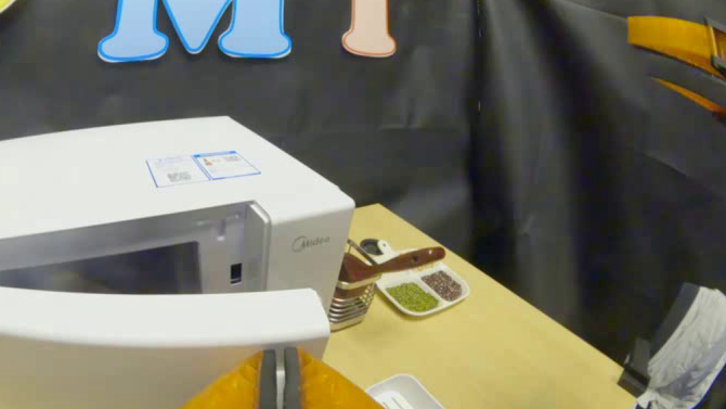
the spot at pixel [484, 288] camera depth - 64.4 centimeters.
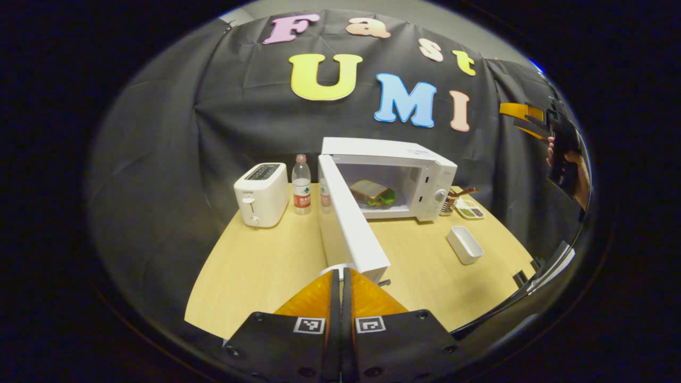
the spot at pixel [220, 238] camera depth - 46.1 centimeters.
